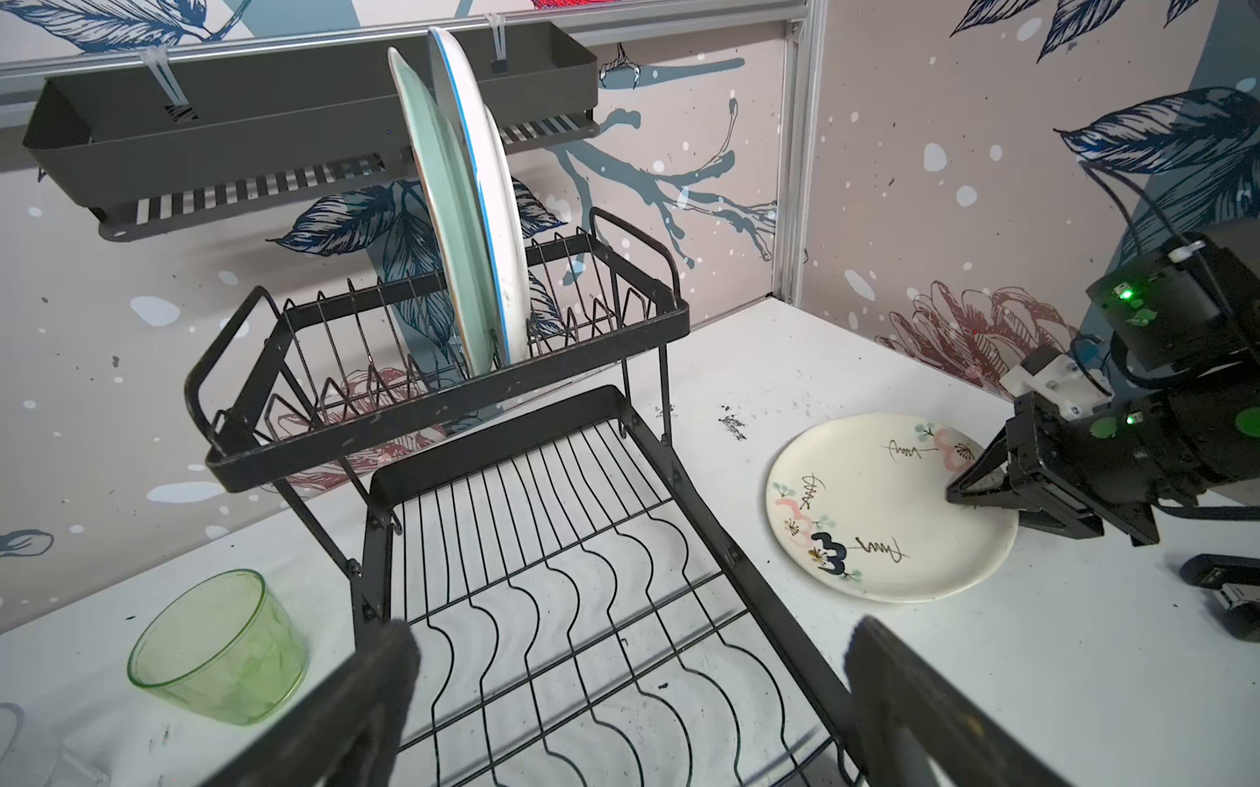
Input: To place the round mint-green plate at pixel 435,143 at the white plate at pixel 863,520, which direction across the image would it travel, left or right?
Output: right
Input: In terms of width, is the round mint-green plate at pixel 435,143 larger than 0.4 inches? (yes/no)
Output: Yes.
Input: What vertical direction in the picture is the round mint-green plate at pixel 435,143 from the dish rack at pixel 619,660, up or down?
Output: up
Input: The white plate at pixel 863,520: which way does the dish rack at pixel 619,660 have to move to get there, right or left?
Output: right
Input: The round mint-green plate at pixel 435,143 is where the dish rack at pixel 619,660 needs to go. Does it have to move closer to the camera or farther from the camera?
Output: closer
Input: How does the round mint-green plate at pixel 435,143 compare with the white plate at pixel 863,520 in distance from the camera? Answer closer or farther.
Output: closer
